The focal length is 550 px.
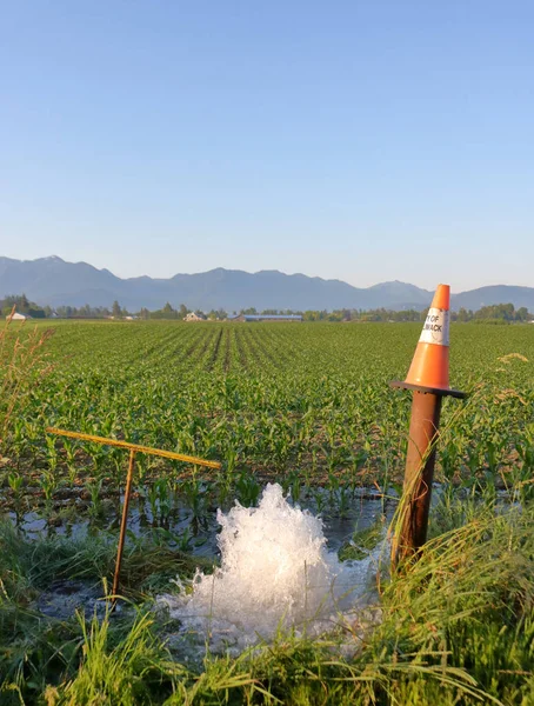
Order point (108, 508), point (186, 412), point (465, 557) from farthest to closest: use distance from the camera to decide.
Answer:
point (186, 412)
point (108, 508)
point (465, 557)

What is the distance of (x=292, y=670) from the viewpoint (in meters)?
2.77

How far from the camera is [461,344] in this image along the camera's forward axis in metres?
48.3

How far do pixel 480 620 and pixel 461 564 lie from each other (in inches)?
12.1

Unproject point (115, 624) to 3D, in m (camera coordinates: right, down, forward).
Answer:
(-0.96, 1.73, 3.50)

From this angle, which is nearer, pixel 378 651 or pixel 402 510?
pixel 378 651

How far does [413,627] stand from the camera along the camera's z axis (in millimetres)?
2932

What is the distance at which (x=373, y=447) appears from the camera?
33.8 feet

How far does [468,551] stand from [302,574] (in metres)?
1.05

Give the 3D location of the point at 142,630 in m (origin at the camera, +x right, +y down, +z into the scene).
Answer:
(-0.73, 1.63, 3.23)

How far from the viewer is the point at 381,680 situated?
2.71 metres

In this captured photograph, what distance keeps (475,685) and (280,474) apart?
5884mm

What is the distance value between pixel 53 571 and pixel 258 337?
49303 mm

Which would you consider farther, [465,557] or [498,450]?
[498,450]

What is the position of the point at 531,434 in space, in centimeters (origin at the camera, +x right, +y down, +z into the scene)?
(453, 140, 942)

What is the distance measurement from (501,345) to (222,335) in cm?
2545

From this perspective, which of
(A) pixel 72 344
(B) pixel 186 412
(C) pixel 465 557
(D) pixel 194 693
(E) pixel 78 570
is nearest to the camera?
(D) pixel 194 693

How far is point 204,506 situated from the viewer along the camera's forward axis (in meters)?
6.81

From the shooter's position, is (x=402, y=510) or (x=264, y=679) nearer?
(x=264, y=679)

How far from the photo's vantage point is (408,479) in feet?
11.4

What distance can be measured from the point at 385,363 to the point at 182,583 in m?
25.4

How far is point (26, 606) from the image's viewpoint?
3.74 meters

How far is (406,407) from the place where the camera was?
1224cm
